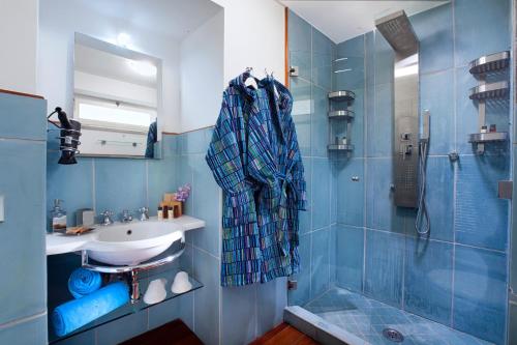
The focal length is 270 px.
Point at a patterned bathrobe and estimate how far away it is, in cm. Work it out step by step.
Pixel: (257, 181)
Edges: (247, 74), (260, 281)
Size in the image = √((260 - 247)² + (281 - 74)²) = 207 px
True size ≈ 111.6 cm
Depth = focal length · true size / size in the image = 270 · 111.6 / 207 = 145.6 cm
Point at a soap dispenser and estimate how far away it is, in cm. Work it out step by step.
Pixel: (57, 218)
Edges: (57, 230), (58, 199)
Size in the image = √((58 - 57)² + (230 - 199)²) = 31 px
True size ≈ 15.5 cm
Depth = focal length · true size / size in the image = 270 · 15.5 / 31 = 135.0 cm
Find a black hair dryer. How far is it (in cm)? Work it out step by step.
Pixel: (67, 137)
Edges: (60, 108), (71, 163)
Size in the image = √((71 - 60)² + (163 - 108)²) = 56 px
True size ≈ 27.2 cm
Depth = focal length · true size / size in the image = 270 · 27.2 / 56 = 131.1 cm
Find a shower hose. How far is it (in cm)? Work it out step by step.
Pixel: (421, 202)
Edges: (422, 234), (423, 140)
Size in the image = √((423 - 422)² + (234 - 140)²) = 94 px
True size ≈ 66.8 cm
Depth = focal length · true size / size in the image = 270 · 66.8 / 94 = 191.9 cm
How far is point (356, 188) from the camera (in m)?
2.21
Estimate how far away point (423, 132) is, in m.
1.91
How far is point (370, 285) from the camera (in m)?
2.14
